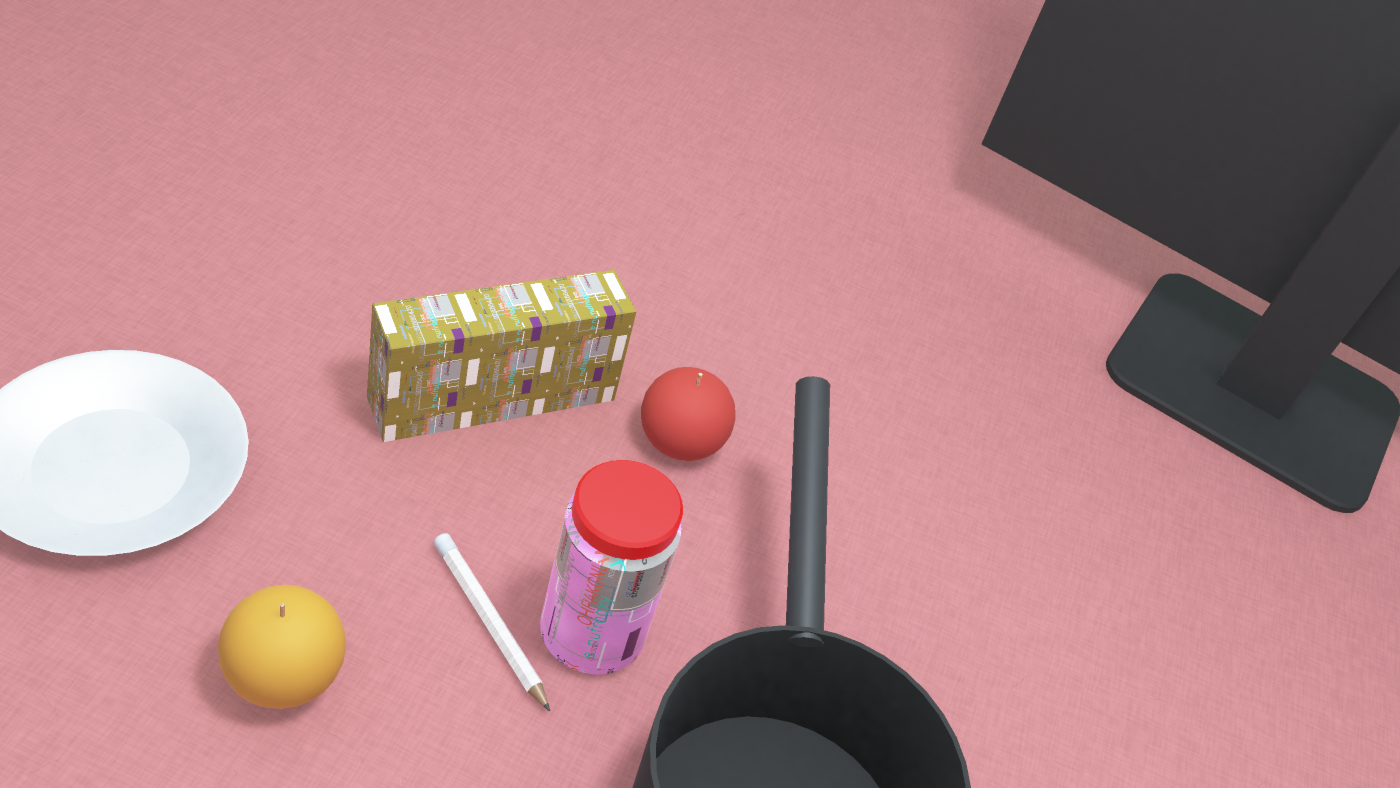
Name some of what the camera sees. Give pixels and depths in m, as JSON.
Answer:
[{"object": "pencil", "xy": [491, 618], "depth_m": 0.840}, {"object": "jar", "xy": [611, 566], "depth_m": 0.757}]

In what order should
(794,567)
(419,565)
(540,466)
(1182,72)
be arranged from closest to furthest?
1. (794,567)
2. (419,565)
3. (540,466)
4. (1182,72)

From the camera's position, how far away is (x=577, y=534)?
0.763m

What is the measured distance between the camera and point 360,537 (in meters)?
0.871

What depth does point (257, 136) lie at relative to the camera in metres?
1.097

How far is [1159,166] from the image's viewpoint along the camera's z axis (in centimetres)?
107.9

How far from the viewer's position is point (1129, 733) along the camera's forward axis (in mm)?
895

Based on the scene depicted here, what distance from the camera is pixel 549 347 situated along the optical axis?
0.919 meters

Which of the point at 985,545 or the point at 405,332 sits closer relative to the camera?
the point at 405,332

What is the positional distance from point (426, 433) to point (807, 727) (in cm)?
31.4

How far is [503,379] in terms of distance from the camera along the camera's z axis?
3.032 ft

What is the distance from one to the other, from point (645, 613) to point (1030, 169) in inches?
21.46

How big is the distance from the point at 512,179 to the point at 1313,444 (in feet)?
2.176

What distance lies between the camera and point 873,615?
0.914 metres

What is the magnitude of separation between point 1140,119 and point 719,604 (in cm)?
49.8

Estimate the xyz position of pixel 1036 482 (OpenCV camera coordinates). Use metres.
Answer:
(0.244, 0.064, 1.025)

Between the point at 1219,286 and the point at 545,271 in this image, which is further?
the point at 1219,286

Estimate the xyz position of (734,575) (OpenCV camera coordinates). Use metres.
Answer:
(0.022, 0.117, 0.912)
